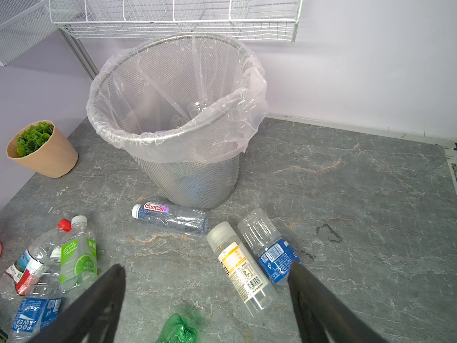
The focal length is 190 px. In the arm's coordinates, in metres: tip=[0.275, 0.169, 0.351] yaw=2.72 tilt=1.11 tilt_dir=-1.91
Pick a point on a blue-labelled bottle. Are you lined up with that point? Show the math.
Blue-labelled bottle: pixel (275, 256)
Spot straight below the gripper: (234, 305)
Offset right in the image ≈ 0.082 m
Offset up in the image ≈ 0.064 m
Image right, in the arm's axes = (cos(yaw), sin(yaw)) = (cos(2.72), sin(2.72)) = (-0.912, 0.409)
Image up, in the arm's axes = (-sin(yaw), cos(yaw)) = (-0.409, -0.912)
Move = offset right × image right + offset up × image up = 0.082 × (-0.912, 0.409) + 0.064 × (-0.409, -0.912) = (-0.101, -0.025) m
New position = tip + move = (0.275, 0.169) + (-0.101, -0.025) = (0.174, 0.144) m
Length of the move = √((-0.101)² + (-0.025)²) = 0.104 m
Lined up (within 0.02 m)? 0.104 ≥ 0.02, so no
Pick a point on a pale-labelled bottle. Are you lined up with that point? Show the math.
Pale-labelled bottle: pixel (241, 267)
Spot straight below the gripper: (234, 305)
Offset right in the image ≈ 0.019 m
Offset up in the image ≈ 0.050 m
Image right, in the arm's axes = (cos(yaw), sin(yaw)) = (cos(2.72), sin(2.72)) = (-0.912, 0.409)
Image up, in the arm's axes = (-sin(yaw), cos(yaw)) = (-0.409, -0.912)
Move = offset right × image right + offset up × image up = 0.019 × (-0.912, 0.409) + 0.050 × (-0.409, -0.912) = (-0.038, -0.038) m
New position = tip + move = (0.275, 0.169) + (-0.038, -0.038) = (0.237, 0.131) m
Length of the move = √((-0.038)² + (-0.038)²) = 0.054 m
Lined up (within 0.02 m)? 0.054 ≥ 0.02, so no
